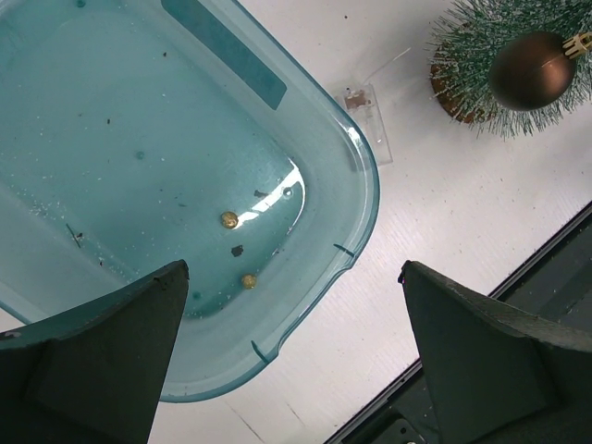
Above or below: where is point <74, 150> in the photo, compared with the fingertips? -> above
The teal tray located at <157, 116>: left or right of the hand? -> left
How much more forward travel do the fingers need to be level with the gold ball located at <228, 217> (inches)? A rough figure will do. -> 5 inches
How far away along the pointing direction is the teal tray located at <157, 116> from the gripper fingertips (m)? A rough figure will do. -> 0.19 metres
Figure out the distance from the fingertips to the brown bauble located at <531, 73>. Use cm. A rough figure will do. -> 19 centimetres
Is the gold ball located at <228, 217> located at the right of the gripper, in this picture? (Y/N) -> N
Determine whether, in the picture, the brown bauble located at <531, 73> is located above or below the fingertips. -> above
